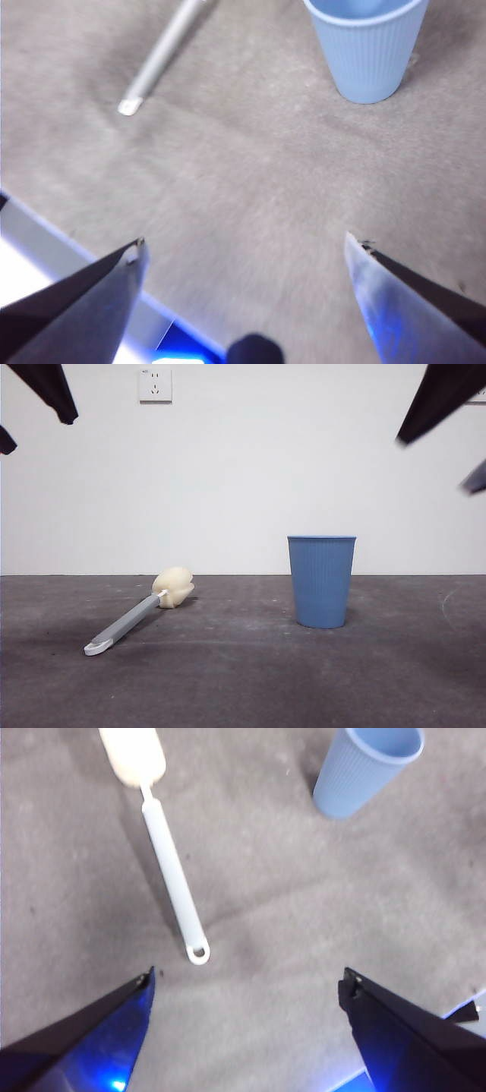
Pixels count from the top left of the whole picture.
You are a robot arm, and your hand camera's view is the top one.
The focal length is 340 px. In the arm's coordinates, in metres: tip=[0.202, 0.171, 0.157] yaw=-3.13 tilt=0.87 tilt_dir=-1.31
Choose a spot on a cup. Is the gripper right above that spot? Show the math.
Cup: at (366, 48)
Going straight down, the gripper lands at: (302, 299)
Error right in the picture: about 0.065 m
Error up in the picture: about 0.140 m
Picture right, in the arm's axes = (cos(yaw), sin(yaw)) = (cos(-3.13), sin(-3.13)) = (-1.000, -0.012)
Picture up, in the arm's axes = (-sin(yaw), cos(yaw)) = (0.012, -1.000)
Move = error right * picture right + error up * picture up = 0.065 * (-1.000, -0.012) + 0.140 * (0.012, -1.000) = (-0.063, -0.141) m
Target = tip + move = (0.202, 0.171) + (-0.063, -0.141) = (0.139, 0.030) m
Distance to move = sqrt((-0.063)^2 + (-0.141)^2) = 0.154 m
Lined up (within 0.02 m)? 0.154 >= 0.02, so no
